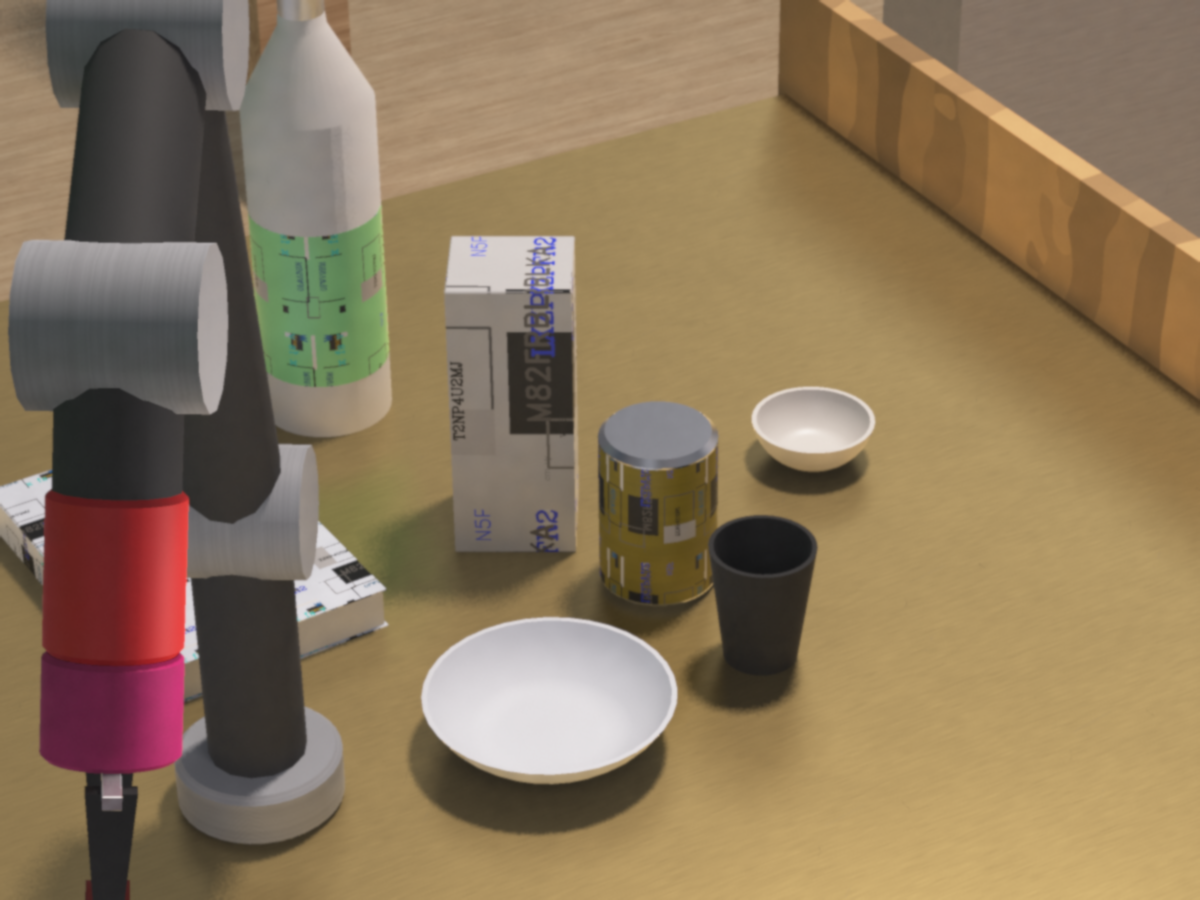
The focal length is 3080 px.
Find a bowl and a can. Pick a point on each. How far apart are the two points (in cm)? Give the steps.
Bowl: pixel (813, 427), depth ≈ 207.6 cm
Can: pixel (657, 502), depth ≈ 186.9 cm
Gap across the image ≈ 11.9 cm
Depth gap = 207.6 − 186.9 = 20.7 cm
Straight-line distance = √(gap across the image² + depth gap²) = √(11.9² + 20.7²) = 23.9 cm
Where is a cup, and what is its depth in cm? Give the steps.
Pixel: (761, 590)
Edges: (739, 670), (768, 515)
Span in pixels = √((768 − 739)² + (670 − 515)²) = 158 px
Physical span ≈ 9.5 cm
Distance = focal length × physical span ÷ span in pixels = 3080 × 9.5 ÷ 158 = 185.2 cm
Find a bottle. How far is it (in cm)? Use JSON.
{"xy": [316, 228], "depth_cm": 199.6}
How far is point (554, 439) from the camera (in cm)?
192.0
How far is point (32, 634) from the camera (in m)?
1.900
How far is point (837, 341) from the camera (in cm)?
218.2
